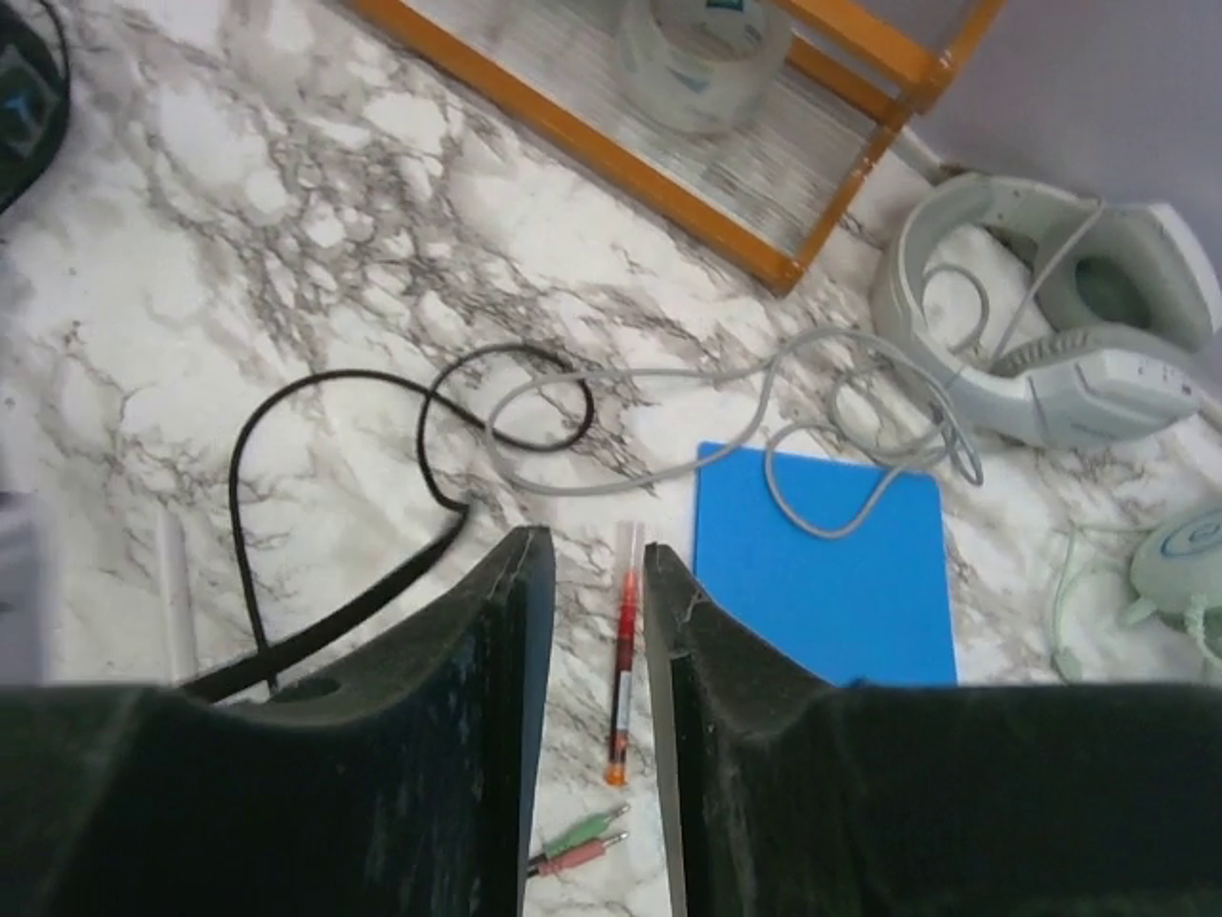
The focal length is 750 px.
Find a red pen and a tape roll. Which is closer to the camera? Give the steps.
Red pen: pixel (621, 765), depth: about 39.8 cm
Tape roll: pixel (697, 58), depth: about 47.0 cm
Depths: 39.8 < 47.0
Answer: red pen
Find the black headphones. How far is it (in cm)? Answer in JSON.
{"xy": [35, 77], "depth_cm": 39.6}
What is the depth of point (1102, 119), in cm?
47.0
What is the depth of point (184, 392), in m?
0.41
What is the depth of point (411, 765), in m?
0.06
